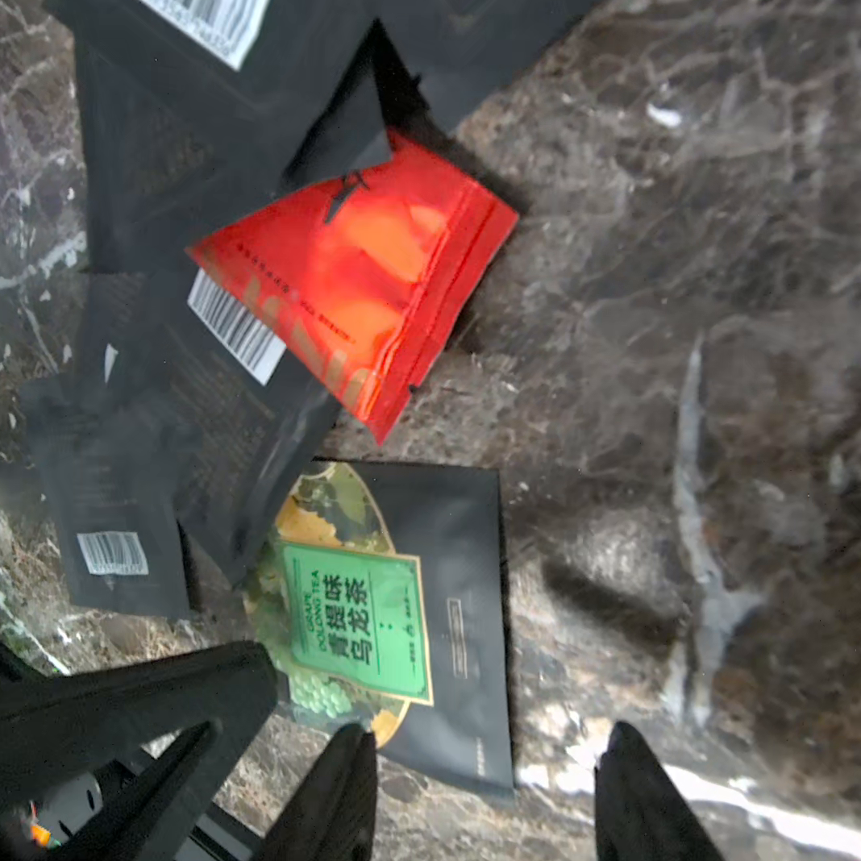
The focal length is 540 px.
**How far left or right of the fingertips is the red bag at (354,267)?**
27 millimeters left

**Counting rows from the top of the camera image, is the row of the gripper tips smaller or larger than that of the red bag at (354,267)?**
larger

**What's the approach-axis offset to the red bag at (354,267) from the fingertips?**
54 millimeters

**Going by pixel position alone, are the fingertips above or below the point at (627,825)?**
above

